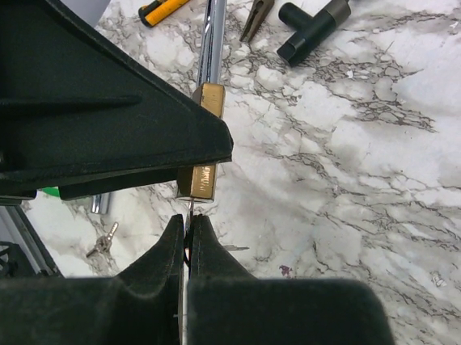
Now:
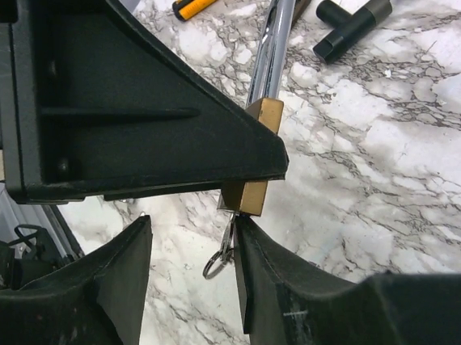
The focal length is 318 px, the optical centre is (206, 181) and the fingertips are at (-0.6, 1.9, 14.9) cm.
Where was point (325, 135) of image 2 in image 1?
[292, 137]
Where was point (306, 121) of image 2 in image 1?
[274, 124]
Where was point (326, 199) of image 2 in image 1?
[296, 202]
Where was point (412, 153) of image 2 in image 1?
[376, 153]
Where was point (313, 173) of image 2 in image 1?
[282, 176]
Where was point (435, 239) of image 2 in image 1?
[401, 237]
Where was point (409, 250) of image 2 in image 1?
[377, 249]
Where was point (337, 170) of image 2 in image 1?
[305, 171]
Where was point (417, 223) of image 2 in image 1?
[384, 221]
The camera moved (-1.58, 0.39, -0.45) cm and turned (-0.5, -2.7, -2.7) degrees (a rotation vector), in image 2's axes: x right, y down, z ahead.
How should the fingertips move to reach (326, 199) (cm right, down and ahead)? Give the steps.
Same point in image 1: (296, 202)
Lens distortion: small
With the camera's turn undone = (296, 202) rotated by (0.5, 2.7, 2.7) degrees = (311, 204)
Parallax in x = 311 - 326 = -15 px
Pixels from centre = 311 - 206 = 105 px
Depth = (focal length * move right - pixels from centre * move ahead) / parallax = (318 * (-1.58) - 105 * (-0.45)) / (-15) = (-502.44 - (-47.25)) / (-15) = -455.19 / (-15) = 30.3 cm
Right of the camera = (x - centre x) * depth / focal length = (326 - 206) * 30.3 / 318 = 11.4 cm
Down from the camera = (y - centre y) * depth / focal length = (199 - 181) * 30.3 / 318 = 1.7 cm
Offset = (right, down, depth) - fingertips = (11.4, 1.7, 30.3) - (-0.6, 1.9, 14.9) = (12.0, -0.2, 15.4) cm
Would closing now pinch that exact spot? no
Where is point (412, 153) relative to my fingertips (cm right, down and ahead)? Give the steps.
Same point in image 1: (376, 153)
Lens distortion: small
With the camera's turn undone = (376, 153) rotated by (0.5, 2.7, 2.7) degrees = (397, 158)
Parallax in x = 397 - 412 = -15 px
Pixels from centre = 397 - 206 = 191 px
Depth = (focal length * move right - pixels from centre * move ahead) / parallax = (318 * (-1.58) - 191 * (-0.45)) / (-15) = (-502.44 - (-85.95)) / (-15) = -416.49 / (-15) = 27.8 cm
Right of the camera ≈ 18.3 cm
Down from the camera ≈ -2.5 cm
Offset = (right, down, depth) - fingertips = (18.3, -2.5, 27.8) - (-0.6, 1.9, 14.9) = (18.9, -4.4, 12.9) cm
Would closing now pinch that exact spot? no
